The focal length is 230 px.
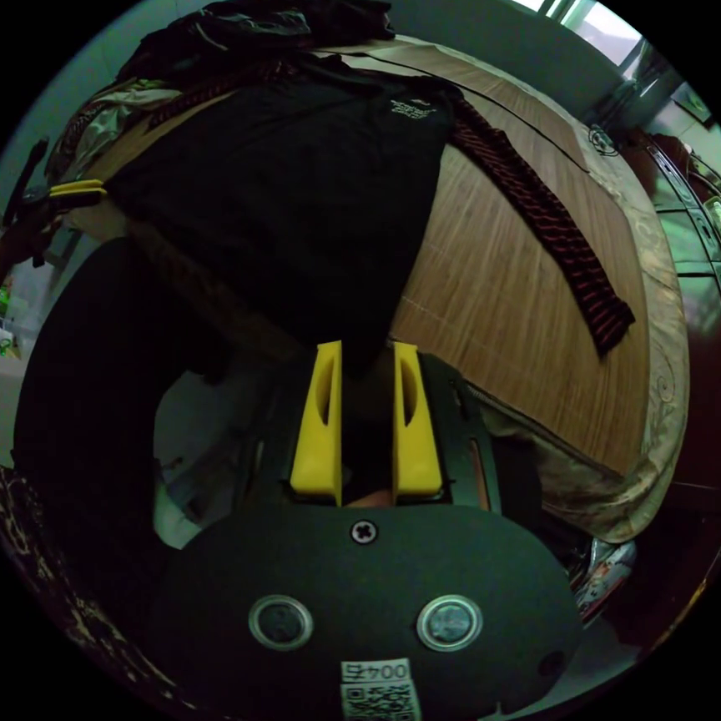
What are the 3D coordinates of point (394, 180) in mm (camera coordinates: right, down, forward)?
(41, -228, 241)

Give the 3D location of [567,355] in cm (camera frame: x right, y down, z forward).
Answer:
(27.4, -0.5, 23.4)

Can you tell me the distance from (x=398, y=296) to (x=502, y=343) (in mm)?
126

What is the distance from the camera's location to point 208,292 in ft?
0.871

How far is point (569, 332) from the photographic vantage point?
241 mm

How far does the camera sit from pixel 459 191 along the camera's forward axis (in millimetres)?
259

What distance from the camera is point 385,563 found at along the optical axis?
4.0 centimetres

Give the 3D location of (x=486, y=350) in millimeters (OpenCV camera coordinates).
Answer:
(130, -10, 220)

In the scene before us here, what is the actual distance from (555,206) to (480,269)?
0.284 meters

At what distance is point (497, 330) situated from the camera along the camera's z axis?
22.6 centimetres

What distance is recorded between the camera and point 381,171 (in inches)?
9.56

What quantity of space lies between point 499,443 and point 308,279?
265 millimetres

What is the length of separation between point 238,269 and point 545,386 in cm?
37.4

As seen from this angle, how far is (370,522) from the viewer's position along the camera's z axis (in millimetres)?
47

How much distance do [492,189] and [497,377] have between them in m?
0.301

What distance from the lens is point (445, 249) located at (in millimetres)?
237

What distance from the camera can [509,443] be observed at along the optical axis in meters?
0.220

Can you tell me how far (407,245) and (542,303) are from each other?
19.4 centimetres
